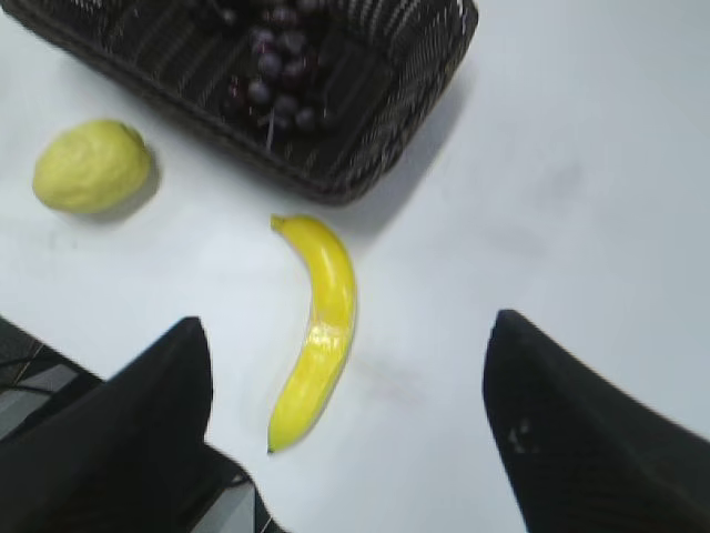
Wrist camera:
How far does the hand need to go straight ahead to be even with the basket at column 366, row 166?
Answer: 9.4 inches
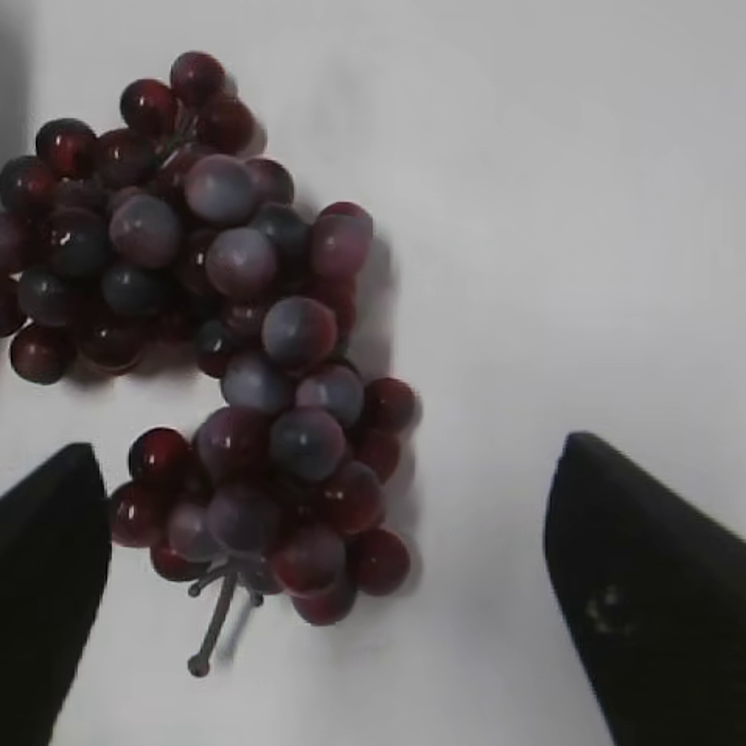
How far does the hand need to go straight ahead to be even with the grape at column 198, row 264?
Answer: 3.8 inches
